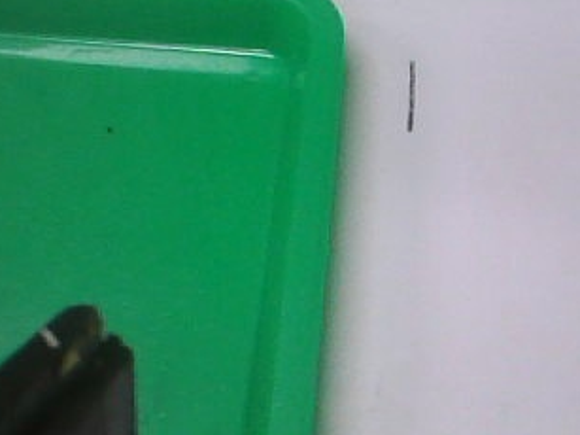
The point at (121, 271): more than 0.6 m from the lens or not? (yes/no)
no

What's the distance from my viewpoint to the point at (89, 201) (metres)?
approximately 0.367 m

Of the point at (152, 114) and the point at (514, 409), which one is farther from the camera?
the point at (152, 114)

